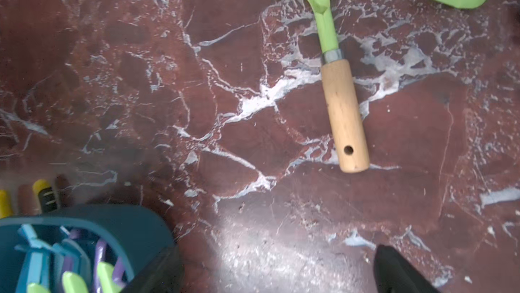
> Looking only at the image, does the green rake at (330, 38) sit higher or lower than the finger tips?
Higher
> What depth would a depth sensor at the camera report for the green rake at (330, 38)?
191 mm
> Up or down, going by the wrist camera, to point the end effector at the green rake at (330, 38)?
Up
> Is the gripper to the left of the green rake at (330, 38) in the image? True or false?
True
